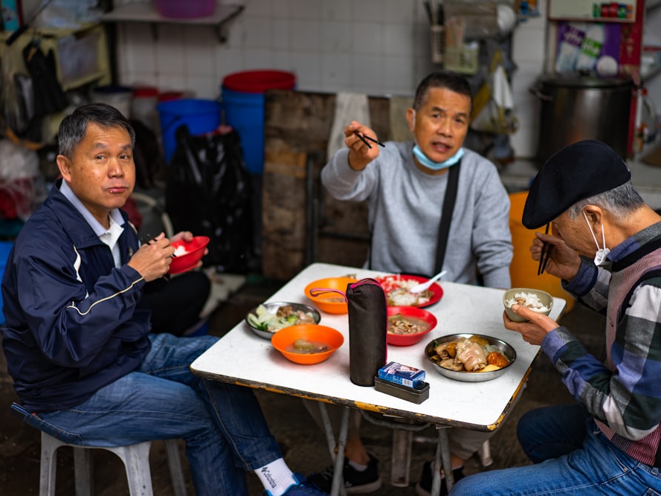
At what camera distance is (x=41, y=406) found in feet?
9.02

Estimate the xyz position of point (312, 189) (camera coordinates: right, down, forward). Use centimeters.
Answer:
(-11, -35, 506)

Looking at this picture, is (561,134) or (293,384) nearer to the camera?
(293,384)

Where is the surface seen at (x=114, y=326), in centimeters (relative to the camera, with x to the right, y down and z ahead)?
(-67, 24, 258)

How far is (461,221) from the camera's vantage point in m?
3.53

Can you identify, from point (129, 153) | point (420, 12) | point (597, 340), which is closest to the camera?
point (129, 153)

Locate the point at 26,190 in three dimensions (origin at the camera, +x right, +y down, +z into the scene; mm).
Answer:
(-2002, -377, 5481)

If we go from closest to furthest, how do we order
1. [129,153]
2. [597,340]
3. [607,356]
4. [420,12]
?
[607,356] < [129,153] < [597,340] < [420,12]

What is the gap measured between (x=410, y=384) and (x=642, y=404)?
613 millimetres

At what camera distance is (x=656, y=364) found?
6.85 ft

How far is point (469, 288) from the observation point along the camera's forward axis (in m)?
3.22

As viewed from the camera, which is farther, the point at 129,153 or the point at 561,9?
the point at 561,9

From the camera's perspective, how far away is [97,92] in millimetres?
6053

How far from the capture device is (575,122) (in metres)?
5.21

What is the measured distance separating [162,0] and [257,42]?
74cm

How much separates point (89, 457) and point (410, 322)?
1339mm

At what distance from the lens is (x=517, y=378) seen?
8.17ft

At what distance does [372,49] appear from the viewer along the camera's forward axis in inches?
230

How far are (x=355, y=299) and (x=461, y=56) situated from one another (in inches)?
122

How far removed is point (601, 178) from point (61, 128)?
177cm

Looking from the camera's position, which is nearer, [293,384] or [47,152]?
[293,384]

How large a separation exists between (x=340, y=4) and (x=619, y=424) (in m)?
4.26

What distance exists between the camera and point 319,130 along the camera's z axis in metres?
4.97
